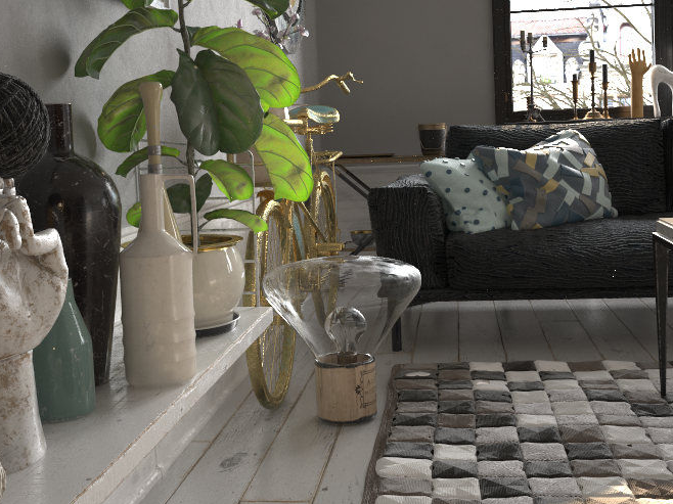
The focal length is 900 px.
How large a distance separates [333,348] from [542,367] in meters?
0.81

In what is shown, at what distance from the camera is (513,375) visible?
2792 mm

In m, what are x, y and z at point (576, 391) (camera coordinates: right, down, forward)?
(0.68, 0.39, 2.58)

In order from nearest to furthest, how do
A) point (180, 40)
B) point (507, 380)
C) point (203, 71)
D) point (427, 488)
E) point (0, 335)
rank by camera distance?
point (0, 335) → point (203, 71) → point (427, 488) → point (180, 40) → point (507, 380)

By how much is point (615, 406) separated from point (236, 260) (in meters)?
1.21

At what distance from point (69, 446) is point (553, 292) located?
2.20 m

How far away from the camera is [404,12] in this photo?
4.68 m

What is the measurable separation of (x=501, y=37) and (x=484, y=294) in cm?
218

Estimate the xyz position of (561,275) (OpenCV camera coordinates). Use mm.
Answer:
(756, 78, 3053)

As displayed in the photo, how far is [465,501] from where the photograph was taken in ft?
6.20

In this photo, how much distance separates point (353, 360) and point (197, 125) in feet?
3.22

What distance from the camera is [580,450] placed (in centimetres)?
214

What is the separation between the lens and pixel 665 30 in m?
4.71

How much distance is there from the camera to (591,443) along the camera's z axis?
2172 mm

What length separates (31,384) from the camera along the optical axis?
1.14m

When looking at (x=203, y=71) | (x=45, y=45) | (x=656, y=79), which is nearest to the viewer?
(x=45, y=45)

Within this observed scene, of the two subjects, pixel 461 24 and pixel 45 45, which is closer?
pixel 45 45

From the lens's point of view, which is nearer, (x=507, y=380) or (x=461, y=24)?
(x=507, y=380)

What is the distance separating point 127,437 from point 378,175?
3.68 metres

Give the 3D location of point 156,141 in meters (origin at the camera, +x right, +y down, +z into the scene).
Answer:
(-0.31, -0.19, 1.56)

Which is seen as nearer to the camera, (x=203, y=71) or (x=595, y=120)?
(x=203, y=71)

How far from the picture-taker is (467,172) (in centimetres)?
331

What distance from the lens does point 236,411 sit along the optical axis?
103 inches
